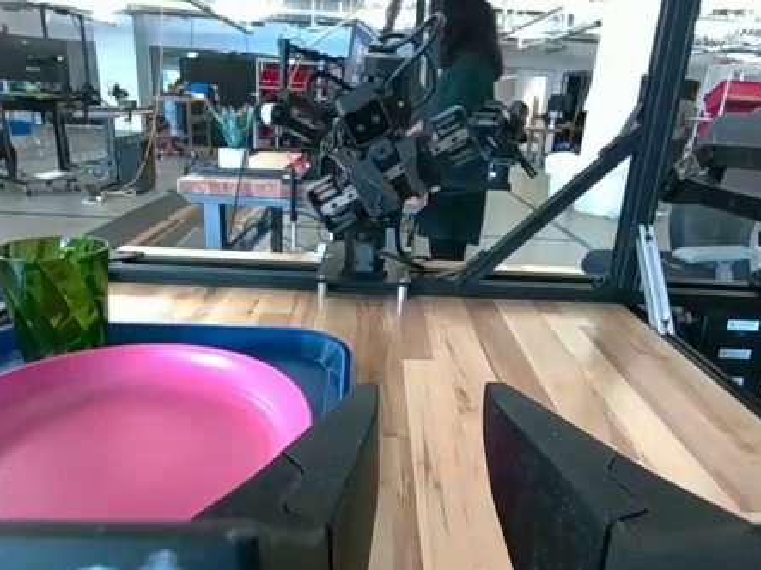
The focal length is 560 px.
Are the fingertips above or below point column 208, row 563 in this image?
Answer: above
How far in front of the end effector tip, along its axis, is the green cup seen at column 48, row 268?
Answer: approximately 33.1 centimetres
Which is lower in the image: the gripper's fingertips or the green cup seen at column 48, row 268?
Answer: the gripper's fingertips
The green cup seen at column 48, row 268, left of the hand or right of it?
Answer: left
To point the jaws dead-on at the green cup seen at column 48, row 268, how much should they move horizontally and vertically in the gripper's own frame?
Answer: left 28.2 centimetres, down 6.2 centimetres
